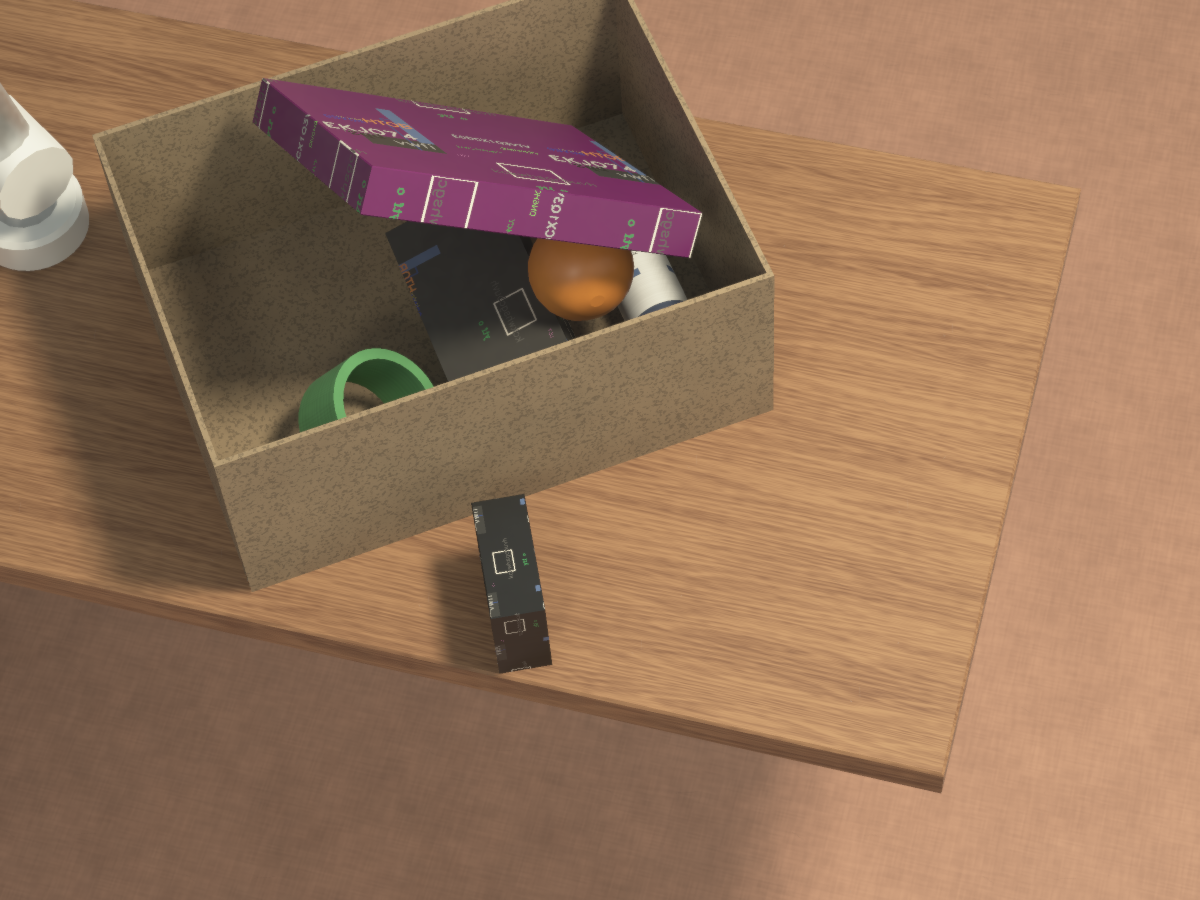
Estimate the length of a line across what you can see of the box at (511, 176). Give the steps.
Physical span ≈ 28.9 cm
Opposite edges: (274, 140), (689, 204)
Span in the image = √((689 - 274)² + (204 - 140)²) = 420 px
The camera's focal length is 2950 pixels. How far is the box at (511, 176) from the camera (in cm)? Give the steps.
Depth = focal length × physical span / span in the image = 2950 × 28.9 / 420 = 203.0 cm
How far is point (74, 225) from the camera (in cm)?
223.7
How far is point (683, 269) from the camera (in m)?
2.221
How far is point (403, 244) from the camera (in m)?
2.166
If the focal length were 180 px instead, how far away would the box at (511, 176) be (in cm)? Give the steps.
Depth = focal length × physical span / span in the image = 180 × 28.9 / 420 = 12.4 cm
